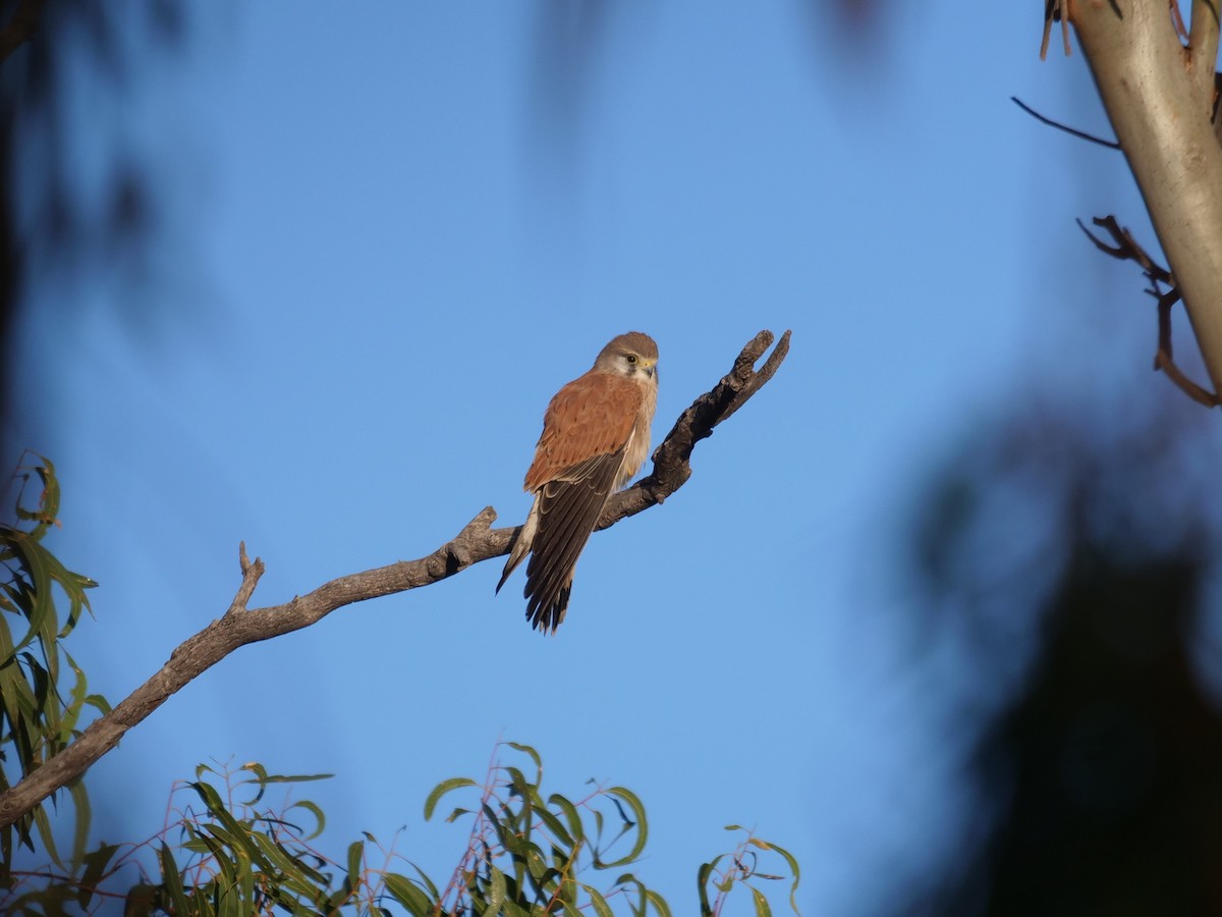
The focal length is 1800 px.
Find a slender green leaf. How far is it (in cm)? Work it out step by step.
Pixel: (628, 824)
Edge pixels: (625, 864), (630, 790)
Size in pixels = √((630 - 625)² + (864 - 790)²) = 74 px
True size ≈ 9.3 cm
Depth = focal length × true size / size in pixels = 1800 × 9.3 / 74 = 226.2 cm
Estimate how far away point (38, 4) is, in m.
1.268
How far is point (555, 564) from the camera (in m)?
2.657
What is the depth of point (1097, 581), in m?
1.487
